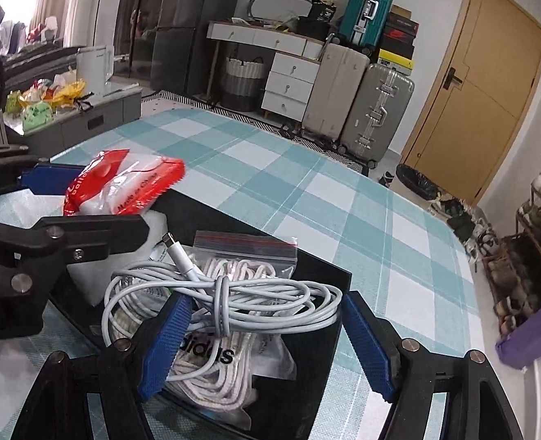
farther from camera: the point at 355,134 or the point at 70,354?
I think the point at 355,134.
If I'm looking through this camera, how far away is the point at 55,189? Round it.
The depth is 0.11 metres.
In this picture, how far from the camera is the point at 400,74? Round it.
I'd say 1.30 metres.
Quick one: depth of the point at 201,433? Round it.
Approximately 0.12 metres.
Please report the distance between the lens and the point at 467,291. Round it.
Around 0.29 metres.
